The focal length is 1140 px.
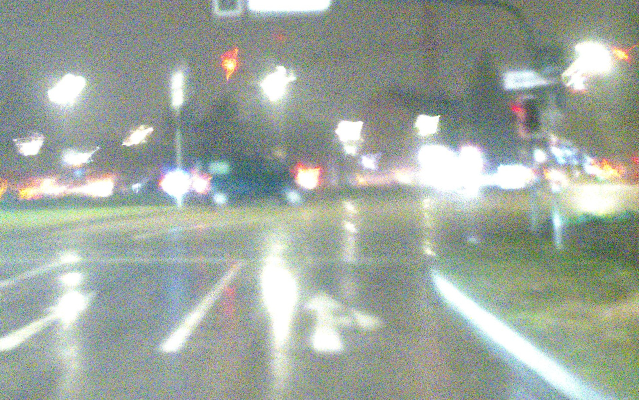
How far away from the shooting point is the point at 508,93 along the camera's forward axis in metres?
26.2

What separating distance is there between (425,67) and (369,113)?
5.50 ft

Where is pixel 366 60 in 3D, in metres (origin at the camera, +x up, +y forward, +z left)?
(3.13, 26.47, -1.15)

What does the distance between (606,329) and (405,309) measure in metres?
3.82

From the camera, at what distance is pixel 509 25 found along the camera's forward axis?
25.9m

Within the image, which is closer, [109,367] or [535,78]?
[109,367]

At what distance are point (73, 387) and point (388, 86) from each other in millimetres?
18715

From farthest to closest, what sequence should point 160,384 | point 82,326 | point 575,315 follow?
point 82,326, point 575,315, point 160,384

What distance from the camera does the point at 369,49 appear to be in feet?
86.1

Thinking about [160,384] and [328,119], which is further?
[328,119]

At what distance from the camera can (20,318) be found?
491 inches

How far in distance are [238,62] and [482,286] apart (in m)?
13.5

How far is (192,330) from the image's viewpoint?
449 inches

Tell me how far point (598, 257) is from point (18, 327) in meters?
9.99

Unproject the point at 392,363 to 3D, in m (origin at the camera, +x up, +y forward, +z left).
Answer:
(-1.37, 9.38, -0.62)

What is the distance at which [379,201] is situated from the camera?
2636 cm

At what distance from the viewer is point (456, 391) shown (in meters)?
8.34

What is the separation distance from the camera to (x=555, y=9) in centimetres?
2563

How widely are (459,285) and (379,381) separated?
632 cm

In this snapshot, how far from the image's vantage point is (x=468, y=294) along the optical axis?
1357cm

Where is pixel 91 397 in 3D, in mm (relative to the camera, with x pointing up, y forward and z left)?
(-1420, 8098, 1607)

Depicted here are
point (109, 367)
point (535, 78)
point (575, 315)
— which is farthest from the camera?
point (535, 78)
